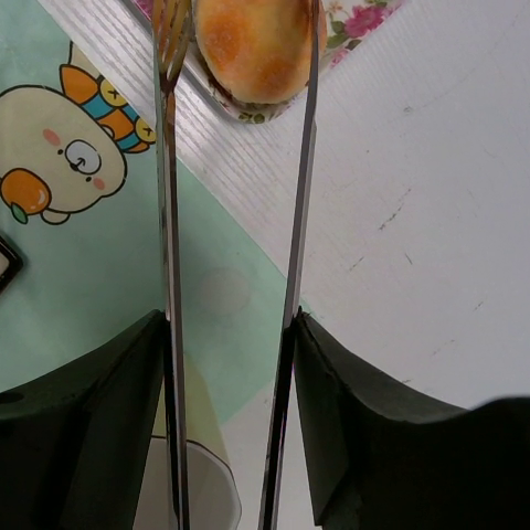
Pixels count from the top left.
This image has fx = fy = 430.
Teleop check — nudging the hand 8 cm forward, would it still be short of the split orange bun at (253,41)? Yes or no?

Yes.

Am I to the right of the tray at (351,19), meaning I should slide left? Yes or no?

No.

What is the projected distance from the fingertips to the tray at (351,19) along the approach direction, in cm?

17.9 cm.

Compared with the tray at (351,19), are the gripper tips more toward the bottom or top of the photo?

Bottom.

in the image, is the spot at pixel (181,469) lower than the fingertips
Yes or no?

Yes.

